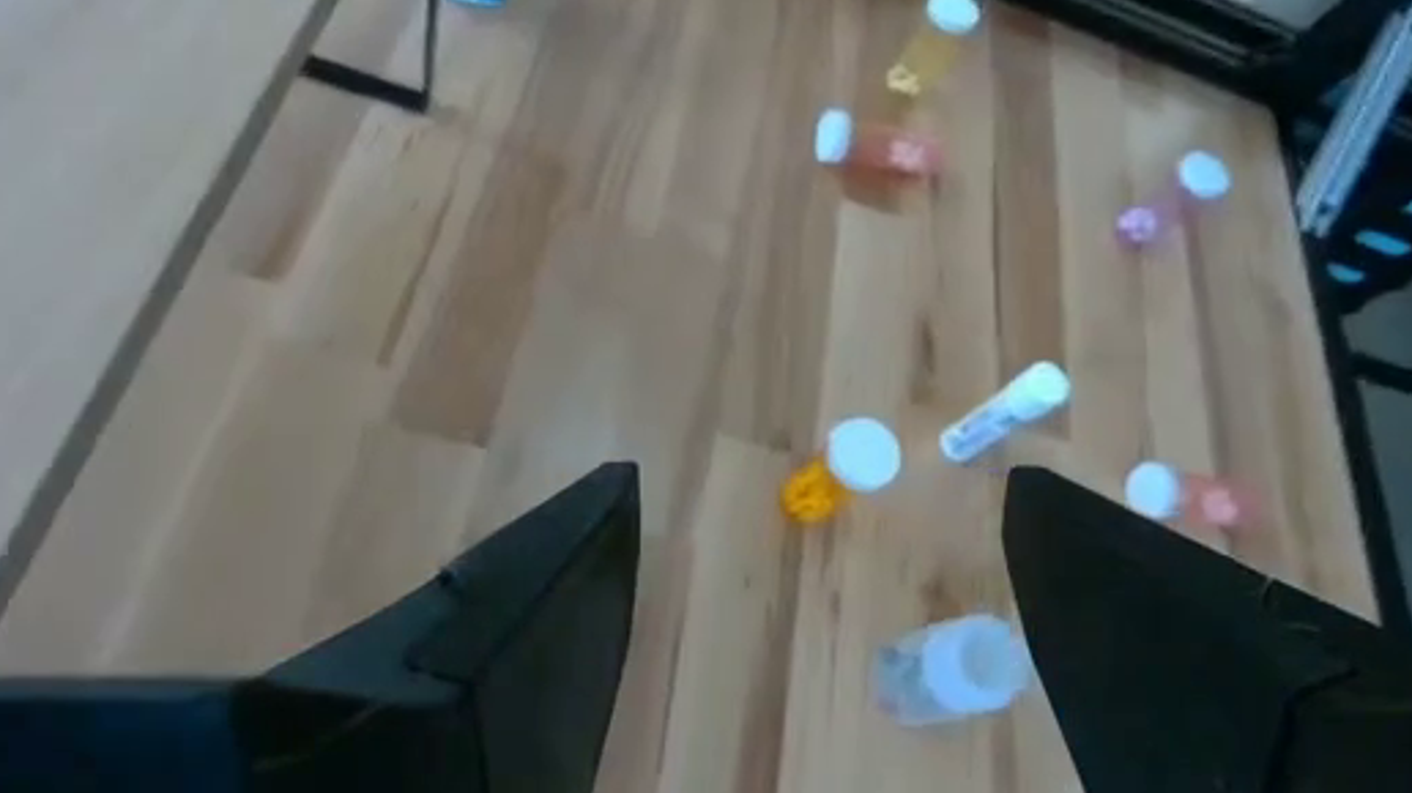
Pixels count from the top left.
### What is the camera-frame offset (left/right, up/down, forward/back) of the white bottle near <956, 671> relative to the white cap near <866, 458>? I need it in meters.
0.028 m right, 0.071 m down, 0.021 m back.

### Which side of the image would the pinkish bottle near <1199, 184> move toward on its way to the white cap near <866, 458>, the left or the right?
Left.

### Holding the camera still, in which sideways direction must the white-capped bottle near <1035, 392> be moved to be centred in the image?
Left.

